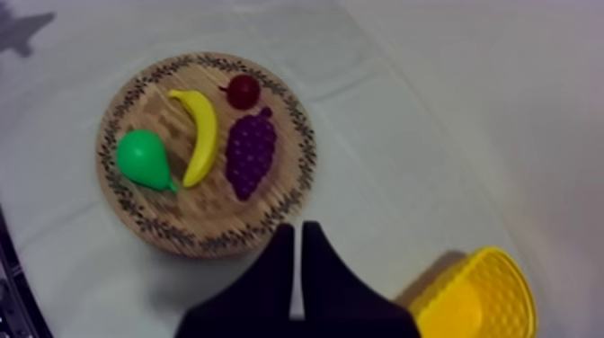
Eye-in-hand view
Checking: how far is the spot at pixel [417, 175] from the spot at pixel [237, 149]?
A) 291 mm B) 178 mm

A

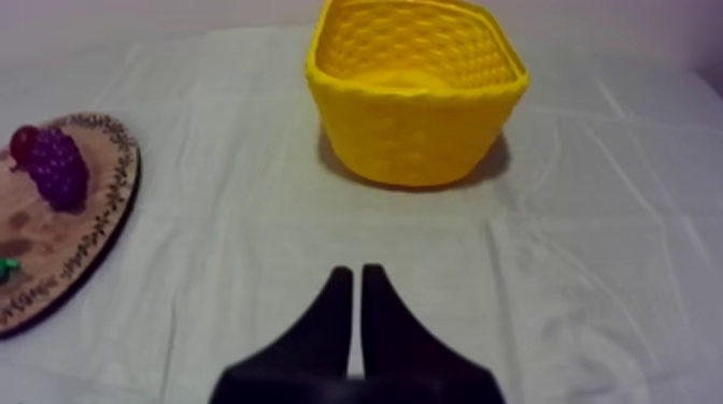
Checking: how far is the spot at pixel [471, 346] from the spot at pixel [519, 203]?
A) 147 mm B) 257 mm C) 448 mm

A

